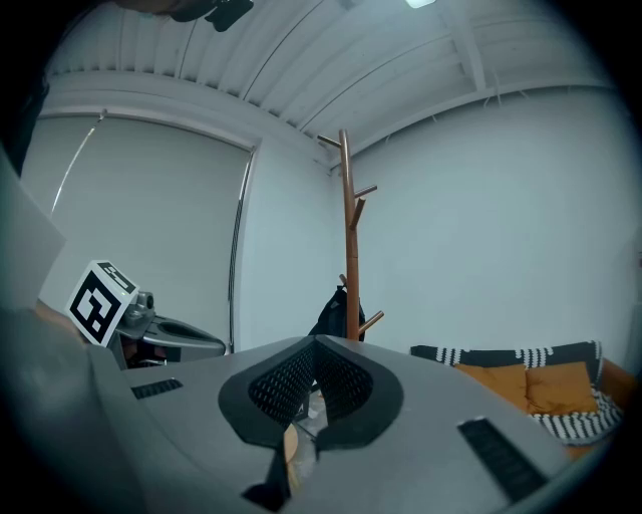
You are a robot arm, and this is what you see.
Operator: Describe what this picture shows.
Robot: A wide-angle view past a gripper shows a white-walled room with a wooden coat stand in the corner, a covered window on the left and a seat with orange cushions on the right.
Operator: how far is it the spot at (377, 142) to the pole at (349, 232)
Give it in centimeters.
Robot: Between the spot at (377, 142) and the pole at (349, 232), the distance is 157.1cm.
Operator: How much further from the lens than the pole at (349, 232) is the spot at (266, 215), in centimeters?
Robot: The front-to-back separation from the pole at (349, 232) back to the spot at (266, 215) is 68.0cm.
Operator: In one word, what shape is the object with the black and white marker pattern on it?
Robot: Cube
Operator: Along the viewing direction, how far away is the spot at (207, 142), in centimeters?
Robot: The photo places the spot at (207, 142) at a depth of 94.3cm.
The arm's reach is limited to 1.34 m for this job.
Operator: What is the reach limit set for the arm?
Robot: The arm's reach is limited to 1.34 m.
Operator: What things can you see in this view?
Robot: A wooden coat stand, a dark bag or garment, a seat with orange cushions, a striped throw, a marker cube, a window blind and a gripper are in view.
